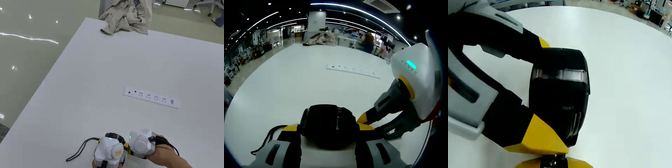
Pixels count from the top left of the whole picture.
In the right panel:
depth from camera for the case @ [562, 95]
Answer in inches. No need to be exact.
Depth: 3 inches.
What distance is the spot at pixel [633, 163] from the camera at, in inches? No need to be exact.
I'd say 4 inches.
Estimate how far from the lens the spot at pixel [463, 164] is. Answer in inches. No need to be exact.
Estimated at 4 inches.
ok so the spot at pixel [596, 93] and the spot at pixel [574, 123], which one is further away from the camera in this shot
the spot at pixel [596, 93]
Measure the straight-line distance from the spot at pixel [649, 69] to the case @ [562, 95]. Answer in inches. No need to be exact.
That's roughly 10 inches.
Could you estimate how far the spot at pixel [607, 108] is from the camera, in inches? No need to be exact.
The spot at pixel [607, 108] sits about 6 inches away.
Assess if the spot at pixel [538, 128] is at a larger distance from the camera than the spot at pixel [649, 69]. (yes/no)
No
